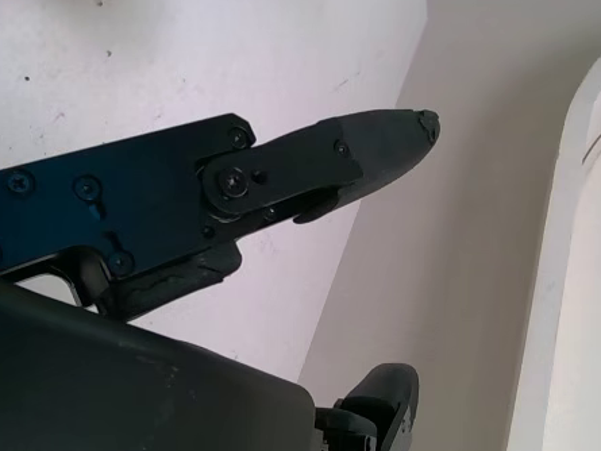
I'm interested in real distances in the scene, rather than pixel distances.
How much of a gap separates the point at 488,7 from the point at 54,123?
3.583 ft

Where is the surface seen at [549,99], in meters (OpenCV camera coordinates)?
(0.465, -0.235, 1.030)

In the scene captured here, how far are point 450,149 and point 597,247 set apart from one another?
0.983 feet

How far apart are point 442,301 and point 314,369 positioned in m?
0.231

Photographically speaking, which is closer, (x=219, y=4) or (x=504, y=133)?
(x=219, y=4)

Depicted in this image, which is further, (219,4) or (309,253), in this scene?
(309,253)

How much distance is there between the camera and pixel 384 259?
0.879 m

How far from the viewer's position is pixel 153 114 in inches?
13.96

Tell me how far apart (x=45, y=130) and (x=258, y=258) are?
0.979 feet

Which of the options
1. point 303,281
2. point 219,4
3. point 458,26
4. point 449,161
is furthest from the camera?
point 458,26

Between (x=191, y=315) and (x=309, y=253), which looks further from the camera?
(x=309, y=253)

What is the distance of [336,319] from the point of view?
82.4 centimetres

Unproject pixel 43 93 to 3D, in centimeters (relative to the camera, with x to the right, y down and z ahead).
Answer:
(-13.2, -6.8, 26.9)

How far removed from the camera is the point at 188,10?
0.376 metres

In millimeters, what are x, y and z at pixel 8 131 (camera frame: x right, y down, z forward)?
(-142, -46, 252)

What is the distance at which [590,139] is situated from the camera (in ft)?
3.404

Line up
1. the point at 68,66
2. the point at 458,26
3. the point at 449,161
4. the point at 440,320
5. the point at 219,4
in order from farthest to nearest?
1. the point at 458,26
2. the point at 449,161
3. the point at 440,320
4. the point at 219,4
5. the point at 68,66

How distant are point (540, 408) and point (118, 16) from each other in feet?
2.044

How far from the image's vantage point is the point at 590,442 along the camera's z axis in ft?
2.425

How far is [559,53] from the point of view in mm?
1080

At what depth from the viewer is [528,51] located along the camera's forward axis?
1089 mm

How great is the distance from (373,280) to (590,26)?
71.0cm

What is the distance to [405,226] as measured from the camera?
0.910 m
